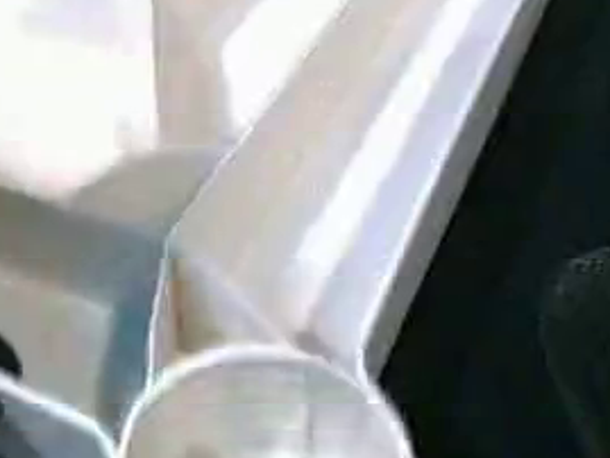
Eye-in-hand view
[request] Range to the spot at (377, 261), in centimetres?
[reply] 24.9 centimetres
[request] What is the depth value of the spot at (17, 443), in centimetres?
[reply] 22.5 centimetres
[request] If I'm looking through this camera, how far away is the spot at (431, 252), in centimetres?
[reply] 29.6 centimetres
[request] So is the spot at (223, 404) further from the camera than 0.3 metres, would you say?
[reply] no
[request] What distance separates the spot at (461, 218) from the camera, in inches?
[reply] 12.5 inches
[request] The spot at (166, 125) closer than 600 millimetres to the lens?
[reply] yes
